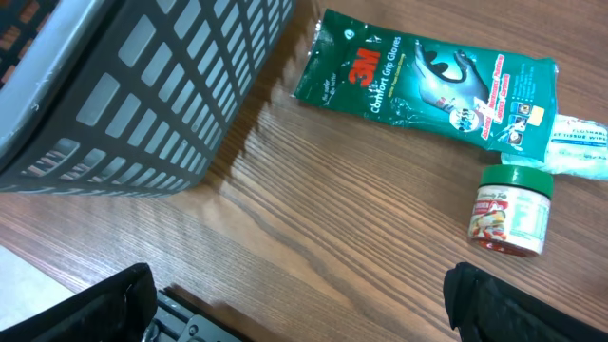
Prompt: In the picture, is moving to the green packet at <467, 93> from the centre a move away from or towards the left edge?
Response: Away from

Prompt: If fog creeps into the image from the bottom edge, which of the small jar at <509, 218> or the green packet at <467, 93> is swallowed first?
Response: The small jar

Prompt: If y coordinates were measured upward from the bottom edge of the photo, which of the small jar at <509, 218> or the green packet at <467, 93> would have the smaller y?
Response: The small jar

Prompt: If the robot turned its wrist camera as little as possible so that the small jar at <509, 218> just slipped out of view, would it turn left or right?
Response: Left

